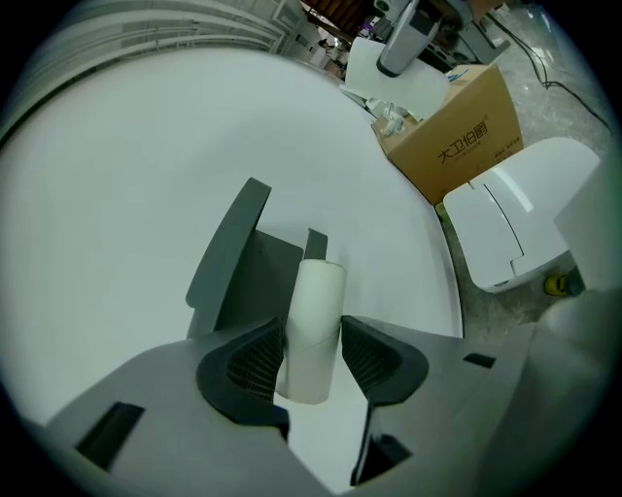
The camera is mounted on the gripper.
farther one between the old roll at (313, 321) and the spot at (376, 328):
the old roll at (313, 321)
estimated depth of the spot at (377, 165):
564 millimeters
the spot at (419, 297) vs the spot at (230, 314) closest:
the spot at (230, 314)
estimated depth of the spot at (303, 368):
83 millimeters
closer one (the spot at (418, 140), the spot at (370, 209)):
the spot at (370, 209)
3D dist the old roll at (313, 321) to the spot at (303, 368):
34 millimeters
point-to-point distance the spot at (376, 328)–the spot at (419, 297):
403 millimeters
